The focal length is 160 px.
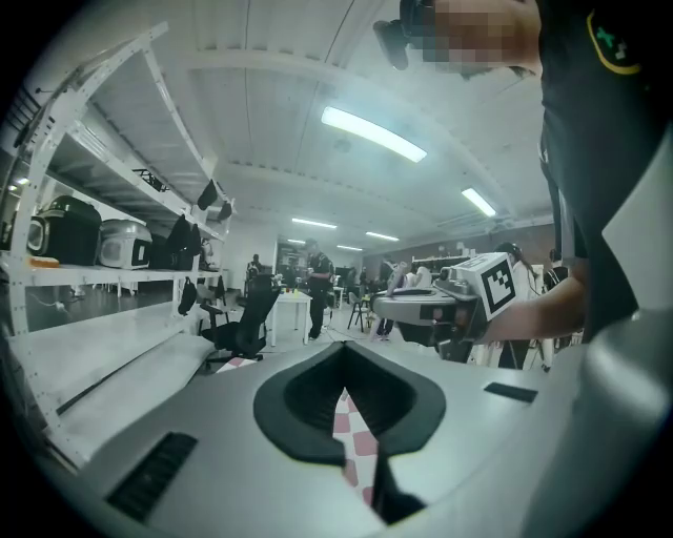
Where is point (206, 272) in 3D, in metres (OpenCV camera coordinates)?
(-1.313, 0.064, 1.348)

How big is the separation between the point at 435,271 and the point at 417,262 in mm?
720

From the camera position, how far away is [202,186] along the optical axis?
1196mm

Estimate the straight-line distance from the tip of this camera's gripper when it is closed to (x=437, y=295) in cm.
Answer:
14.0

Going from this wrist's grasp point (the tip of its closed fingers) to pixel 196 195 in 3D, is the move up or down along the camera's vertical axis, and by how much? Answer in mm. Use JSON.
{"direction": "up", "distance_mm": 866}

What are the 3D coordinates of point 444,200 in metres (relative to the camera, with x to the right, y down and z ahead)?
(2.252, -1.384, 2.794)

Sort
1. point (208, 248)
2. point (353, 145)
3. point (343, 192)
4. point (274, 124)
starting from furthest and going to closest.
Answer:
point (208, 248), point (343, 192), point (353, 145), point (274, 124)

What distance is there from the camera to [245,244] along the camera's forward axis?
15.296 ft

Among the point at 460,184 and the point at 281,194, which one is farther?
the point at 281,194

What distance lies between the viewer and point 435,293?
0.618ft

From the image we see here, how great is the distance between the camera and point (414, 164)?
2.017m

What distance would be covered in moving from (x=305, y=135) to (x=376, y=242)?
4274 mm

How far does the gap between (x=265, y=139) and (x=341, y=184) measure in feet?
5.179

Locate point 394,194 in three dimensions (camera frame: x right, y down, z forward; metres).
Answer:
(1.218, -1.488, 3.022)

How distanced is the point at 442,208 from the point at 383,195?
57.80 inches

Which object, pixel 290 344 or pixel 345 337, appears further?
pixel 345 337

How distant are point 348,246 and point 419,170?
3354 mm

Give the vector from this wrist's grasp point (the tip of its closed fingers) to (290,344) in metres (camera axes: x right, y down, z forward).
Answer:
(-0.732, 1.192, 2.221)

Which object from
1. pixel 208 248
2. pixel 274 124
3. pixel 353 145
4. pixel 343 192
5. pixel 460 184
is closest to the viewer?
pixel 274 124

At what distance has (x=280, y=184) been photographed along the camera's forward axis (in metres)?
2.786

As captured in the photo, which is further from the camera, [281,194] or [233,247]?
[233,247]

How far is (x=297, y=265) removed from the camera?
16.262 ft

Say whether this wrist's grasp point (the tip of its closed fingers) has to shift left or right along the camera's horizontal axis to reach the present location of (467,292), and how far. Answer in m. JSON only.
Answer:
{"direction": "right", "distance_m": 0.144}

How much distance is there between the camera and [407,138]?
1561mm

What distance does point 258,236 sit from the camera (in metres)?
4.740

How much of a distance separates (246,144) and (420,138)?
95.03 inches

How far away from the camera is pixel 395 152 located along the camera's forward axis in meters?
1.871
